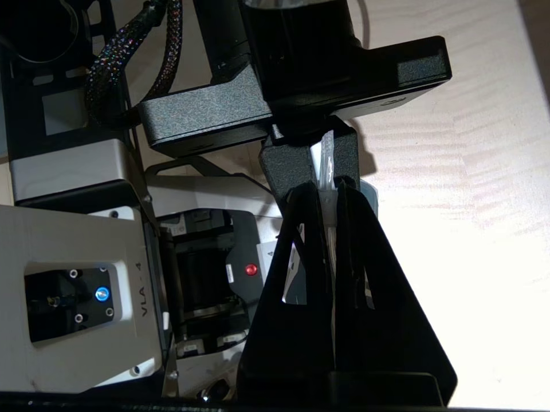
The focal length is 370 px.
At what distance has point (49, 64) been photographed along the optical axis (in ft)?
1.658

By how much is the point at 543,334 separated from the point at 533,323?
0.011 meters

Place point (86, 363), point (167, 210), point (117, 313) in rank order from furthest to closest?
1. point (167, 210)
2. point (117, 313)
3. point (86, 363)

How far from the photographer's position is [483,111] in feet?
0.999

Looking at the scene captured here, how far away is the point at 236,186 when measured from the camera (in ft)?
2.979

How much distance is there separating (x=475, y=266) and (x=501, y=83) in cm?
15.9

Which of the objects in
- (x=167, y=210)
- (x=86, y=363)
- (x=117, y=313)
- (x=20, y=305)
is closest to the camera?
(x=20, y=305)

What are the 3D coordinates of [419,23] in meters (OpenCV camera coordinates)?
(0.131, -0.167, 0.327)

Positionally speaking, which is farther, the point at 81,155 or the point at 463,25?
the point at 81,155

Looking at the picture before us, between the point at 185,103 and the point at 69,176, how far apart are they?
0.376 meters

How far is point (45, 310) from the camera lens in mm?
448

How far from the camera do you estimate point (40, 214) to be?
0.298m

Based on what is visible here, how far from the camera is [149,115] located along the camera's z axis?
0.156 metres

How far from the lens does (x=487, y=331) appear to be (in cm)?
28.2

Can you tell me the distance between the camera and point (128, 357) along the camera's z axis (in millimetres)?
380

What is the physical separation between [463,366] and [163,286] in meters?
0.363

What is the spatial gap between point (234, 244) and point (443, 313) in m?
0.646

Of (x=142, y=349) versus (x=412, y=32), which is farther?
(x=142, y=349)

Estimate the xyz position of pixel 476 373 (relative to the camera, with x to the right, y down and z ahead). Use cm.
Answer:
(15.9, 13.3, 28.0)

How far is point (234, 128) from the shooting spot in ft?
0.518

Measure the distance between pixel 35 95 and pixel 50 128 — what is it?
57 millimetres

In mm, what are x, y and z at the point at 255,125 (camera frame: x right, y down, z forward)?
(-8, -35, 159)

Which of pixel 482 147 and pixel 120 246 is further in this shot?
pixel 120 246
